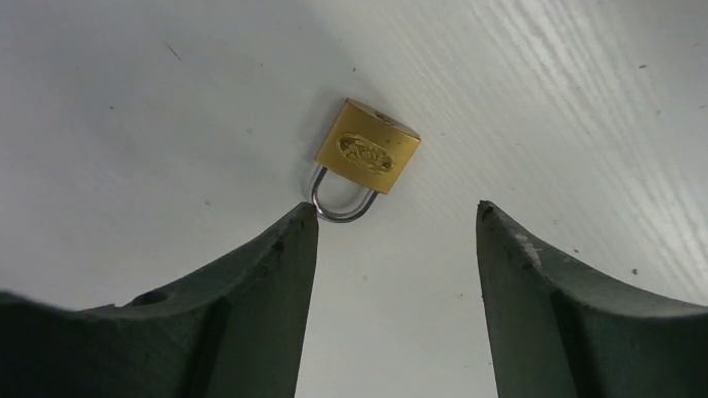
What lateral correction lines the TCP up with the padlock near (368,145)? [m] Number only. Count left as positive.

+0.012

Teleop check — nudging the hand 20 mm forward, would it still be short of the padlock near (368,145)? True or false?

true

